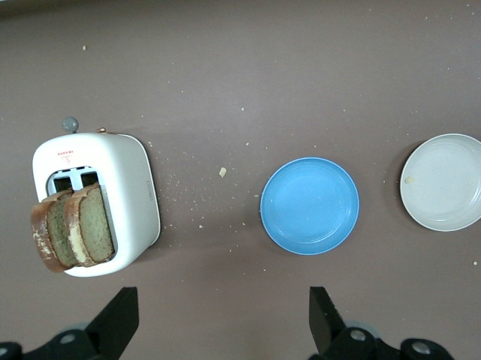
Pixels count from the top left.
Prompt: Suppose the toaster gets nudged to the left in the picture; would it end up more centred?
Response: No

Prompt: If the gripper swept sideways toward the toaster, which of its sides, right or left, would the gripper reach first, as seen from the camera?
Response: Right

